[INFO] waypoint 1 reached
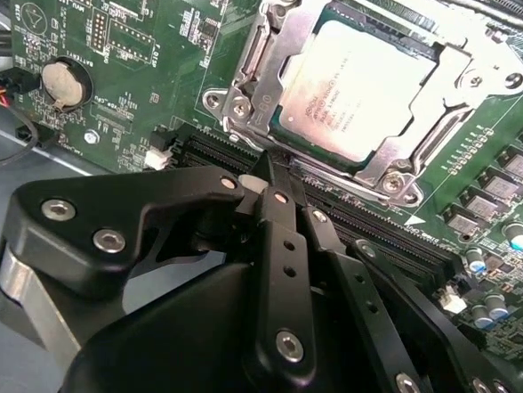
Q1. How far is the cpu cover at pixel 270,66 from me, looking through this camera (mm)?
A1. 129 millimetres.

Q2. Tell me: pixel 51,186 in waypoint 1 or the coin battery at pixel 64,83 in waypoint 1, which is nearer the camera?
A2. Pixel 51,186 in waypoint 1.

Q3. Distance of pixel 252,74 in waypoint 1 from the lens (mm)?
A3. 133 millimetres.

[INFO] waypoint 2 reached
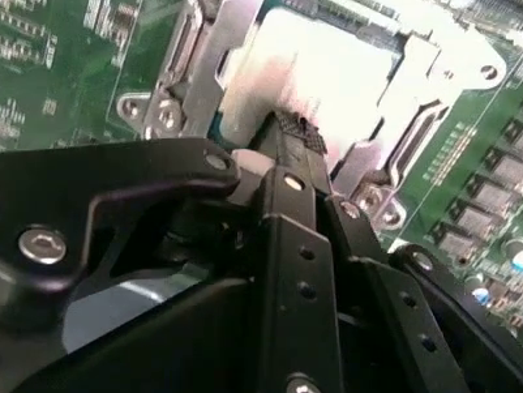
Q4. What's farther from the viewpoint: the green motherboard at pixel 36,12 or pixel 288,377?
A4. The green motherboard at pixel 36,12.

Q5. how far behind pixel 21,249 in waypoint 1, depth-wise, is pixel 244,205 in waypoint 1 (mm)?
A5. 48 millimetres.

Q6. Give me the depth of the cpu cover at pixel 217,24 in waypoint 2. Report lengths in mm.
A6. 143 millimetres.

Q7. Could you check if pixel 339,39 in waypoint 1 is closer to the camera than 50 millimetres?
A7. No.

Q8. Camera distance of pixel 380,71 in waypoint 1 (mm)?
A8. 121 millimetres.

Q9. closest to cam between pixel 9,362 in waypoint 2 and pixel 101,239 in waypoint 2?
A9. Pixel 9,362 in waypoint 2.

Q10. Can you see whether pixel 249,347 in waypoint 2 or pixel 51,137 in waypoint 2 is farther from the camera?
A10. Pixel 51,137 in waypoint 2.

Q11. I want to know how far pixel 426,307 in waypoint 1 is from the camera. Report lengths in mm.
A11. 100 millimetres.

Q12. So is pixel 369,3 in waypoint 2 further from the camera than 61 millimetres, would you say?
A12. Yes.

